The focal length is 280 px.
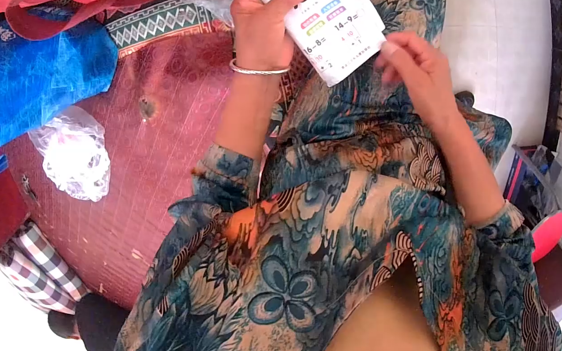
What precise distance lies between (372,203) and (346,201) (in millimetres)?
25

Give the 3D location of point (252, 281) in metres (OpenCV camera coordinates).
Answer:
(-0.019, 0.069, 0.170)

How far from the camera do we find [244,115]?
287mm

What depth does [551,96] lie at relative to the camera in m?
0.774

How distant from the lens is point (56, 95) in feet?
1.103

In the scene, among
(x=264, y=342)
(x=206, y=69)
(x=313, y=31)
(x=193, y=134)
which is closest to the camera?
(x=264, y=342)

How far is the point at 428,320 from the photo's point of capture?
0.141 m

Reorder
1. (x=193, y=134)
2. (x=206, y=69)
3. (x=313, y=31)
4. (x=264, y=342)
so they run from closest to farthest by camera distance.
1. (x=264, y=342)
2. (x=313, y=31)
3. (x=206, y=69)
4. (x=193, y=134)

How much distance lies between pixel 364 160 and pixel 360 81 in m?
0.117

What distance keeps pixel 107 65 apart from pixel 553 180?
5.318ft

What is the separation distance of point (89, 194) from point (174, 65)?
1.153 feet

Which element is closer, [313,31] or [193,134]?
[313,31]

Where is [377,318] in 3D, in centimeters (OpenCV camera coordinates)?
(6.2, 9.8, 16.0)

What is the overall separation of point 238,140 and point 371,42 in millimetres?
183

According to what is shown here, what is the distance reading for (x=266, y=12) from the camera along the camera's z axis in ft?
0.751

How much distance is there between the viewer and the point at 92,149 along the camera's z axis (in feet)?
1.637

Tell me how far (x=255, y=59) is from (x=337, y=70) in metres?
0.090

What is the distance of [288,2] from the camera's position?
0.748 ft

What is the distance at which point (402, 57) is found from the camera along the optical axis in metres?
0.251

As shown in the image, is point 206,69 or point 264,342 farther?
point 206,69

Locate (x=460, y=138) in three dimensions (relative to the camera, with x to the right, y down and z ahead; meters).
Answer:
(0.194, -0.035, 0.251)

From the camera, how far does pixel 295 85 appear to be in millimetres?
417
